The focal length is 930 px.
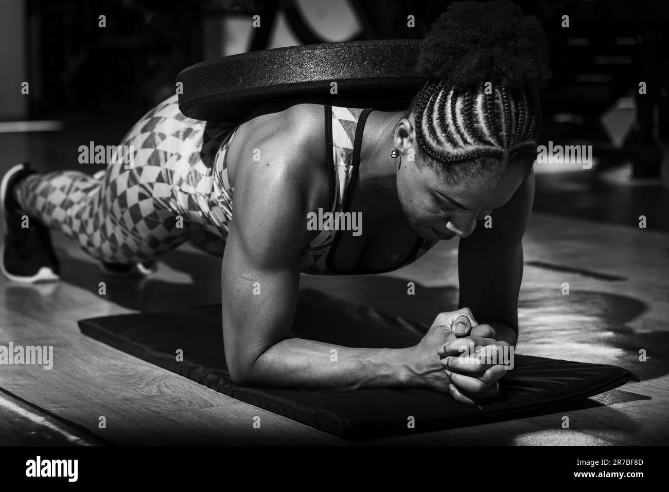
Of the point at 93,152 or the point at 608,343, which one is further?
the point at 93,152

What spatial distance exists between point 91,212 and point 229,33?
7.98 meters

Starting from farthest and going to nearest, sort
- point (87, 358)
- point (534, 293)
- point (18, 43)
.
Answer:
1. point (18, 43)
2. point (534, 293)
3. point (87, 358)

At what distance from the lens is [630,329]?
72.1 inches

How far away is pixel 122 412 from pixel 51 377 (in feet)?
0.82

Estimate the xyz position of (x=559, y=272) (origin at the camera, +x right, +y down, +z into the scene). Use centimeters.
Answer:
(58, 7, 238)

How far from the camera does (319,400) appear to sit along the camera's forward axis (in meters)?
1.30

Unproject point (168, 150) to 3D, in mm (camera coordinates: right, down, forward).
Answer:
(-311, -179, 1744)

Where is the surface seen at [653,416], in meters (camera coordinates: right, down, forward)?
(0.45, 0.24, 1.32)

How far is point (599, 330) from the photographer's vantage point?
1.83 metres

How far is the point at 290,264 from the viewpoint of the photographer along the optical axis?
1300mm

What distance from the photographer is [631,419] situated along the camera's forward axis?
4.30 ft

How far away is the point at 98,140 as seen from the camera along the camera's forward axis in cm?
649

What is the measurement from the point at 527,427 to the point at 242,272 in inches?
17.5

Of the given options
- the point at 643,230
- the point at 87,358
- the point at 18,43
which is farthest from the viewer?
the point at 18,43

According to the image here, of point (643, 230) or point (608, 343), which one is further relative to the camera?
point (643, 230)

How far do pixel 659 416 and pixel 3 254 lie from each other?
1.66 m

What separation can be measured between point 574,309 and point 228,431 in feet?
3.23

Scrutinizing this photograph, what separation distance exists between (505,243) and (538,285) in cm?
77

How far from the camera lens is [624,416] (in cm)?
132

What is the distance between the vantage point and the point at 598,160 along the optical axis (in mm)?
5219

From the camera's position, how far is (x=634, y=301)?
6.77 ft

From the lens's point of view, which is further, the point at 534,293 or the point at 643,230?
the point at 643,230
